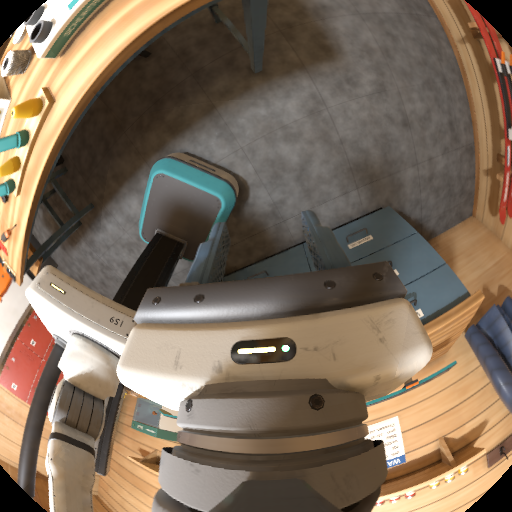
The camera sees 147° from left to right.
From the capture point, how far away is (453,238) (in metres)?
1.083

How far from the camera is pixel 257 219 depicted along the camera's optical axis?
118.7cm

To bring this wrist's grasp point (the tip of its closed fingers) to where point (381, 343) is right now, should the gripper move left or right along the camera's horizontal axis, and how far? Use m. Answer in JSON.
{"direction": "right", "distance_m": 0.029}

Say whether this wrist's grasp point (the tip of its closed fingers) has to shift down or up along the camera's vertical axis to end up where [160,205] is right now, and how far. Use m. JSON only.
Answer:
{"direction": "up", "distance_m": 0.212}

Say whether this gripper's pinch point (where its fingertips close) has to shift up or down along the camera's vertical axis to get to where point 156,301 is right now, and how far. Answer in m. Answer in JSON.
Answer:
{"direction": "down", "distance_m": 0.044}

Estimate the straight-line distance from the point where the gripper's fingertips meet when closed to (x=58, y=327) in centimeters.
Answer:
52.3

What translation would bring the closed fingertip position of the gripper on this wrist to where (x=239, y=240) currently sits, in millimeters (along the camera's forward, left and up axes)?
(1120, 114, 76)

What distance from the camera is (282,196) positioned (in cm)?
109.4

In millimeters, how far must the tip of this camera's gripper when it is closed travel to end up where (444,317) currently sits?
715

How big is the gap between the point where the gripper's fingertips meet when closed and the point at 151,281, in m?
0.691

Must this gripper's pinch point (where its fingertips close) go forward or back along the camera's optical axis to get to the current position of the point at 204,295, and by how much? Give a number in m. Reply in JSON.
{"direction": "back", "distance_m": 0.086}

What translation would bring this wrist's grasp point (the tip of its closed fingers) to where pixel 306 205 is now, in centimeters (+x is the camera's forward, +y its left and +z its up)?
(96.2, -29.1, 27.4)

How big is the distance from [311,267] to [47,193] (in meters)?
1.975

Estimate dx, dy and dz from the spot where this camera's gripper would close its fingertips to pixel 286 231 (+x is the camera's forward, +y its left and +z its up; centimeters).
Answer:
(107.5, -18.5, 13.0)

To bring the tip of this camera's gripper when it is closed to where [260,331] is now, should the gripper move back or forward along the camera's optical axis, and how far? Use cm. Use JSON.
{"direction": "back", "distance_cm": 10.4}

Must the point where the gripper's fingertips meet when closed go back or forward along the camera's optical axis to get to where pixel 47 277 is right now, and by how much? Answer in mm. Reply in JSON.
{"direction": "forward", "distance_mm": 90}

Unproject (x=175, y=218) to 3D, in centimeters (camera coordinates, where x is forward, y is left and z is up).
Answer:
(88.2, 38.3, 17.8)

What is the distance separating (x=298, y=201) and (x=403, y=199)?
2.481 ft

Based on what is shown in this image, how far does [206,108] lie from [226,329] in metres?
1.080

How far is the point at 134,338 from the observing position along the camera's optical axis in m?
0.061
